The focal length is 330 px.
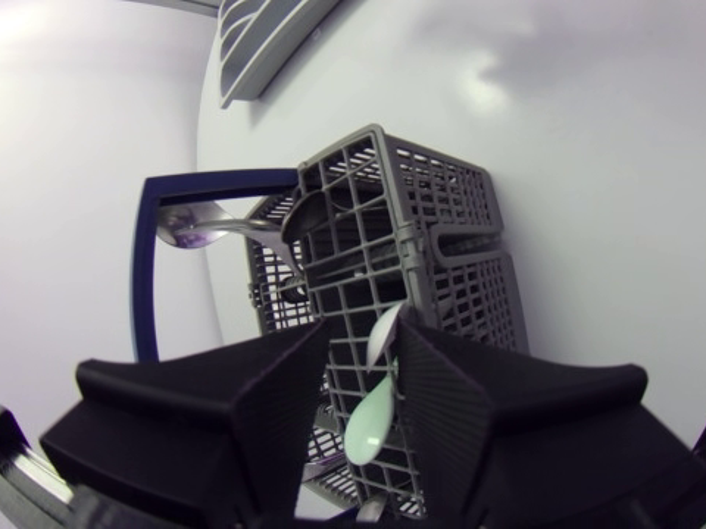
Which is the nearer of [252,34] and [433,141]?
[433,141]

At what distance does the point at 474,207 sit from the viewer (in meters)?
0.192

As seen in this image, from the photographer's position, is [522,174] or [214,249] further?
[214,249]

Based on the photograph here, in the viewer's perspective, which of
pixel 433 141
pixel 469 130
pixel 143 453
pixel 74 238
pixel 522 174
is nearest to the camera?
pixel 143 453

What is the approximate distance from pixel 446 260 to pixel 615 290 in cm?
12.1

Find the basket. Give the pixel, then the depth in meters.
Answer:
(412, 221), 0.135 meters

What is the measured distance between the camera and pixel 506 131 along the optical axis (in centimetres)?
20.5

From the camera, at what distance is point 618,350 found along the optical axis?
15.9cm

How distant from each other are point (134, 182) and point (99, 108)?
24.3cm

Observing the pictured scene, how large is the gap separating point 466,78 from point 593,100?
102 millimetres

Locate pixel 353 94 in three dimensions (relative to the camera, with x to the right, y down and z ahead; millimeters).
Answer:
(0, -174, 312)

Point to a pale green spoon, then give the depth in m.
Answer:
[372, 412], 0.132 m

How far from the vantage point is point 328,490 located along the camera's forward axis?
205 mm

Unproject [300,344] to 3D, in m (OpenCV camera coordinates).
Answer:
(-0.013, 0.020, 0.081)

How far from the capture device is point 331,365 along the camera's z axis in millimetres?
173

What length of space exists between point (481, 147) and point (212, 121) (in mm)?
609

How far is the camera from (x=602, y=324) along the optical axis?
0.168 meters

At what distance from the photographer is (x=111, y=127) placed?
1.956ft

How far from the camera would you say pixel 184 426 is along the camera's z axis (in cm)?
4.1

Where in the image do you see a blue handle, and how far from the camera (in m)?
(147, 272), 0.123 m
